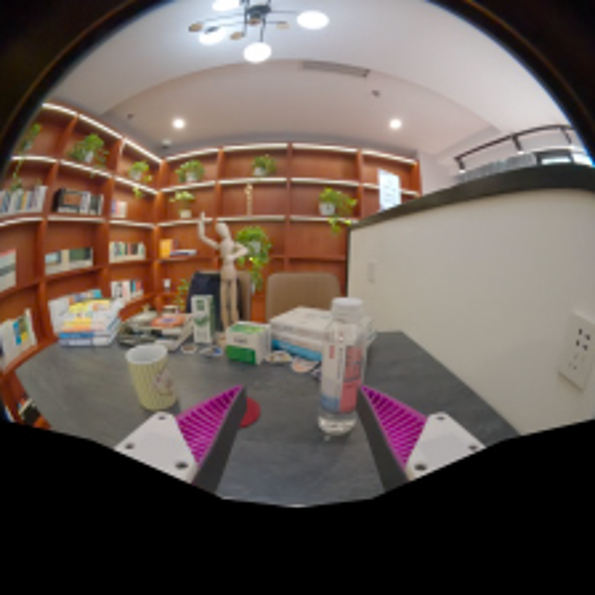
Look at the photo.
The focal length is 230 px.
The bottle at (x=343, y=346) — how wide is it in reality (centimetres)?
~5.2 cm
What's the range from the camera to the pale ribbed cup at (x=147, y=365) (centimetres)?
~29.8 cm
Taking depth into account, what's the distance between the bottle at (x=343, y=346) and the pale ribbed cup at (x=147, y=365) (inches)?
~11.8 in
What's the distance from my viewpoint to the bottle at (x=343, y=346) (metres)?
~0.276 m
